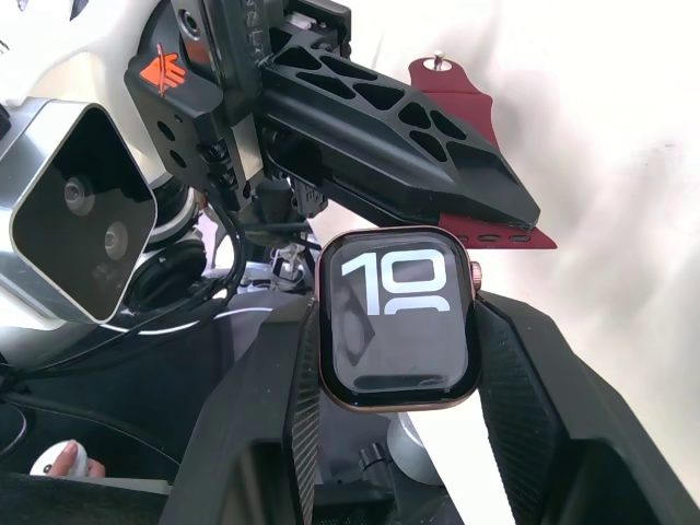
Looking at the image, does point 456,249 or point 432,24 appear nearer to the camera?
point 456,249

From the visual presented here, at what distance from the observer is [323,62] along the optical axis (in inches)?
4.46

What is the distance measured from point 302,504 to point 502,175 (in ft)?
0.285

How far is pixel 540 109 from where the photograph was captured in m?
0.134

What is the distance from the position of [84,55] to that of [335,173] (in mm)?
72

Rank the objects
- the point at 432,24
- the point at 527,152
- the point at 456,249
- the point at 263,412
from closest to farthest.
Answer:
the point at 263,412 < the point at 456,249 < the point at 527,152 < the point at 432,24

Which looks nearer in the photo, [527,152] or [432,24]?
[527,152]

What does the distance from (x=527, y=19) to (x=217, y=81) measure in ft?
0.357

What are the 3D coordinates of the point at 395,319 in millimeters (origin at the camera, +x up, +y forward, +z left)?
(-13, 96, -10)

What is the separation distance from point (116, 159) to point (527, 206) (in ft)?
0.336

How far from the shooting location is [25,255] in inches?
3.38

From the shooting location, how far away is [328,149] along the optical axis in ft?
0.347

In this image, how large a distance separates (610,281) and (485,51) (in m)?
0.100

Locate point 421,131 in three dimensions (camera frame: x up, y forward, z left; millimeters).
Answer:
(30, 101, -17)

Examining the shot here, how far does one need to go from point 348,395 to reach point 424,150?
0.058m

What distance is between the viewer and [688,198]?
10.3cm

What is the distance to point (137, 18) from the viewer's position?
0.112m

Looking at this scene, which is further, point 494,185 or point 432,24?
point 432,24

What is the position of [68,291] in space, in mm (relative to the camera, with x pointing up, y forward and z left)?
(-7, 96, 64)

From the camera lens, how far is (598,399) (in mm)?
62

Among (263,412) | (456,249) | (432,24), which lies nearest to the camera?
(263,412)

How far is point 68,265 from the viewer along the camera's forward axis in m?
0.096

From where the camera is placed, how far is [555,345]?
71 mm
